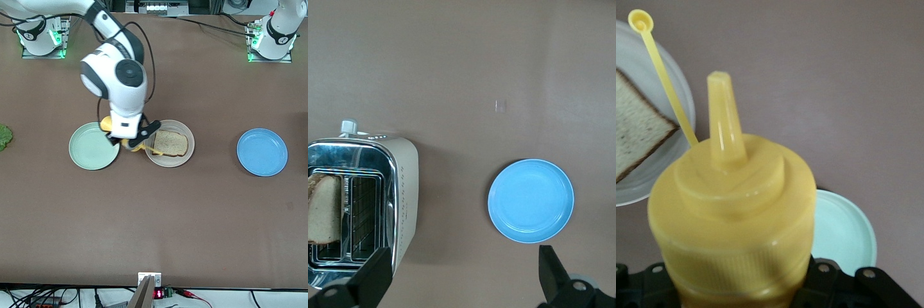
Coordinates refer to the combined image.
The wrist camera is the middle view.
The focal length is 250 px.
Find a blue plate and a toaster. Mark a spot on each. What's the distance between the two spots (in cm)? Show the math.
Blue plate: at (531, 200), depth ≈ 58.1 cm
Toaster: at (396, 199), depth ≈ 39.0 cm
Difference across the image ≈ 25.2 cm
Depth difference = 58.1 − 39.0 = 19.1 cm
Distance = √(difference across the image² + depth difference²) = √(25.2² + 19.1²) = 31.6 cm
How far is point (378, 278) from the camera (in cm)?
13.0
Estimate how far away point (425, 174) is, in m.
0.57
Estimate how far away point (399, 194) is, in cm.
39.8
